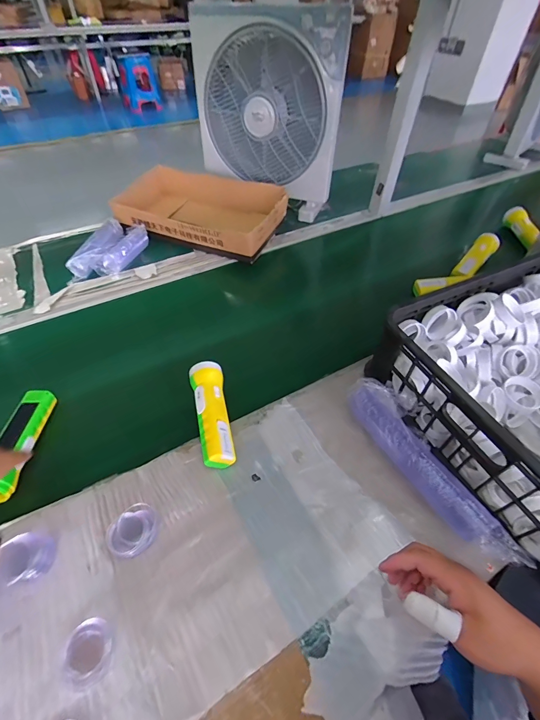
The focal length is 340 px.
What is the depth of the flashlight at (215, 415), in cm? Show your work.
Edges: (203, 361), (220, 468)
Physical size ≈ 16.3 cm
Apparent size = √((220 − 203)² + (468 − 361)²) = 108 px
Depth = focal length × physical size / apparent size = 340 × 16.3 / 108 = 51.3 cm
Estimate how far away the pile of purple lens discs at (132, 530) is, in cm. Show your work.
Edges: (132, 505), (132, 557)
Physical size ≈ 6.4 cm
Apparent size = 557 − 505 = 52 px
Depth = focal length × physical size / apparent size = 340 × 6.4 / 52 = 41.8 cm
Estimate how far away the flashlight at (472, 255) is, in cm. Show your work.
Edges: (494, 233), (455, 276)
Physical size ≈ 13.7 cm
Apparent size = √((494 − 455)² + (276 − 233)²) = 58 px
Depth = focal length × physical size / apparent size = 340 × 13.7 / 58 = 80.3 cm
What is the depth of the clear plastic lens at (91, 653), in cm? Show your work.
Edges: (95, 617), (81, 689)
Physical size ≈ 7.5 cm
Apparent size = √((95 − 81)² + (689 − 617)²) = 73 px
Depth = focal length × physical size / apparent size = 340 × 7.5 / 73 = 34.9 cm
